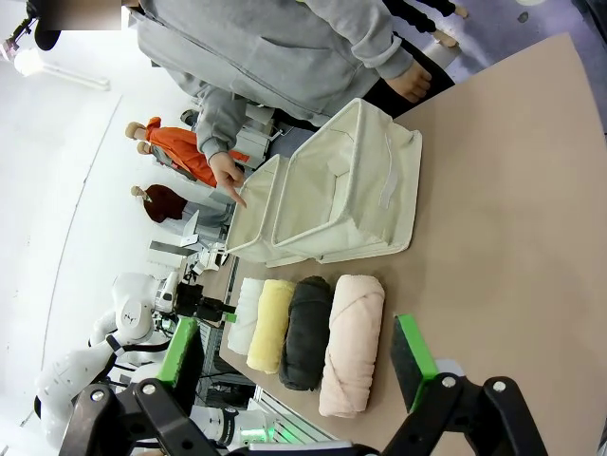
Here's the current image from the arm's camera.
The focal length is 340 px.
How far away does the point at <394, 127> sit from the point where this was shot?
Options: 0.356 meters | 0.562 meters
0.562 meters

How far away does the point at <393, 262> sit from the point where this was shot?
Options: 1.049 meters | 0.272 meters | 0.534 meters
0.534 meters

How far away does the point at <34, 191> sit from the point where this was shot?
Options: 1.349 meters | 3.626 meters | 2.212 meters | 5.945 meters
3.626 meters

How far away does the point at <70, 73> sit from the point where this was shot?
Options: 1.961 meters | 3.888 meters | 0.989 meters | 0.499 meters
3.888 meters

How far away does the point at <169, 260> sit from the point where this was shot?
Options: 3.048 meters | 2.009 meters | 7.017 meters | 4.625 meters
4.625 meters

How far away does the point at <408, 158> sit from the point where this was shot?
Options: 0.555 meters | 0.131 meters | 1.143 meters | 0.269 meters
0.555 meters

